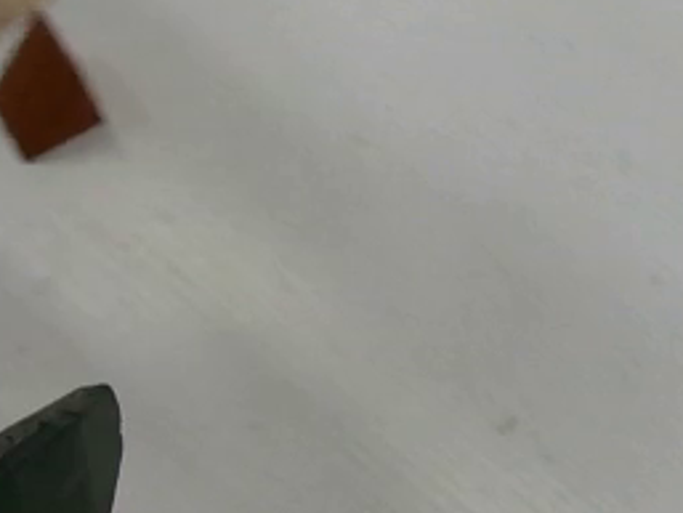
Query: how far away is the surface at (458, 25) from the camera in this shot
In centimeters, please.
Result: around 33.3 cm
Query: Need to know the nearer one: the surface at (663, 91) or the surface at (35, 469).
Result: the surface at (35, 469)
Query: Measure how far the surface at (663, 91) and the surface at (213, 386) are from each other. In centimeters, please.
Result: around 16.5 cm
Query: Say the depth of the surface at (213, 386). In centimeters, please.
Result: around 30.6 cm
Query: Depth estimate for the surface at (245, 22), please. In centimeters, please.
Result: around 33.7 cm
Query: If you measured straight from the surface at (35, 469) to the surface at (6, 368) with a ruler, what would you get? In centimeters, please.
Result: around 19.9 cm
